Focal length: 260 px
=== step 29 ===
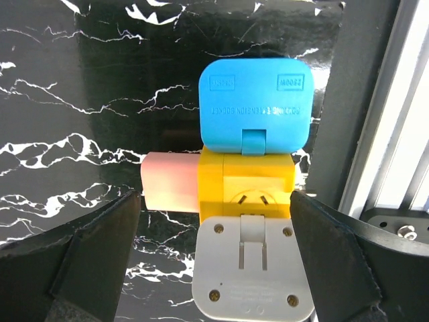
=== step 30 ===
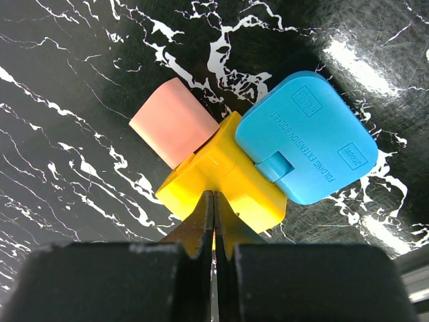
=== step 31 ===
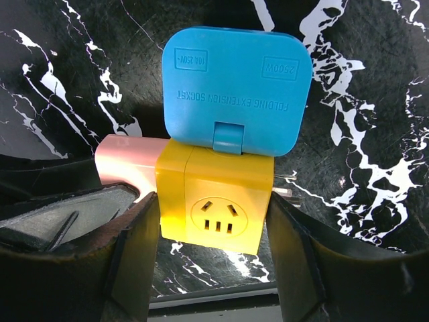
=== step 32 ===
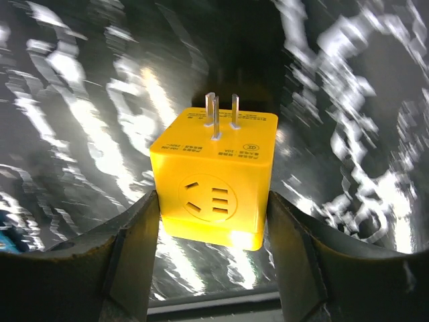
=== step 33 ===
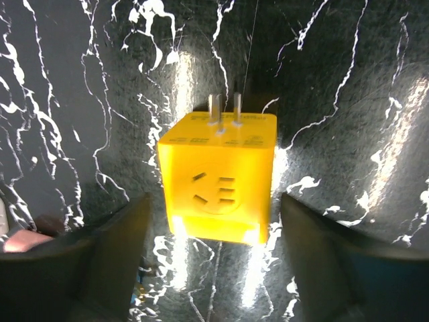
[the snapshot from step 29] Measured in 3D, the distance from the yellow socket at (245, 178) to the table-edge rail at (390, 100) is 12.7 centimetres.
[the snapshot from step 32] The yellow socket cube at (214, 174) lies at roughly 12.1 centimetres from the camera.
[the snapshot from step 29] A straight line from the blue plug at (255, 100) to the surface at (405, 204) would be 17.6 centimetres long.
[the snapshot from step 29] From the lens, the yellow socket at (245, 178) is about 15.5 centimetres away.
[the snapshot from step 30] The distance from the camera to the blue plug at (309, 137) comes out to 13.4 centimetres.
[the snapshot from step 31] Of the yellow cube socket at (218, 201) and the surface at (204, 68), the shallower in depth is the surface at (204, 68).
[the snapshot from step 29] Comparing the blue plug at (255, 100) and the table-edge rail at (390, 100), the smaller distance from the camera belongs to the blue plug.
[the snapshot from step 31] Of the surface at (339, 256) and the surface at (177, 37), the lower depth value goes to the surface at (339, 256).
